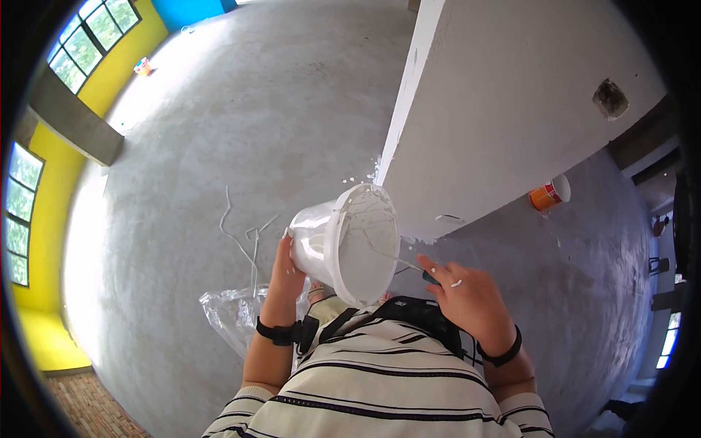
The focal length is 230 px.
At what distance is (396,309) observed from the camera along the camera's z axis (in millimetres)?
398

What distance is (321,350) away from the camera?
31.2 centimetres

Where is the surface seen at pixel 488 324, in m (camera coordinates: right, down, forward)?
(0.180, 0.130, 0.229)

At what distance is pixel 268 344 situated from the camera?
1.068ft

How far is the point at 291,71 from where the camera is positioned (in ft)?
5.964

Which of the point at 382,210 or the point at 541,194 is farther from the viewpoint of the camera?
the point at 541,194

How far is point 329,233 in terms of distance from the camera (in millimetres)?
260

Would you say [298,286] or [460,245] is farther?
[460,245]

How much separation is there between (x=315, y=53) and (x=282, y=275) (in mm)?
2423

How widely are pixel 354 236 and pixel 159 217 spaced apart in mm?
1940

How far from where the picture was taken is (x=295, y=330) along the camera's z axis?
14.17 inches

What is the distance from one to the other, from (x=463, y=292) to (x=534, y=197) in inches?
73.38

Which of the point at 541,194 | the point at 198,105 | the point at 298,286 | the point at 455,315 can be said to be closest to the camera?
the point at 455,315

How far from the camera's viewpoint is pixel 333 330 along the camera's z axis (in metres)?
0.395

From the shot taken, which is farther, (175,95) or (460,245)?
(175,95)

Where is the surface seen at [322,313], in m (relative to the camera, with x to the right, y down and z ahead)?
(-0.071, 0.238, 0.559)

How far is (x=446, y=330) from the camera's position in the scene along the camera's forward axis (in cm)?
37.6

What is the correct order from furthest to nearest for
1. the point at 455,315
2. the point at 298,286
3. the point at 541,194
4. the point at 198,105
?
the point at 198,105 → the point at 541,194 → the point at 298,286 → the point at 455,315

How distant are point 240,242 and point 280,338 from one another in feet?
3.994

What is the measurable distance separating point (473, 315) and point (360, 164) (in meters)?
1.507

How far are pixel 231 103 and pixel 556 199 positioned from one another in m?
2.933

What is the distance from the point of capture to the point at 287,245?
0.335 metres

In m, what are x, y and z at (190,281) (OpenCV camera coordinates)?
(-1.193, 0.435, 1.341)
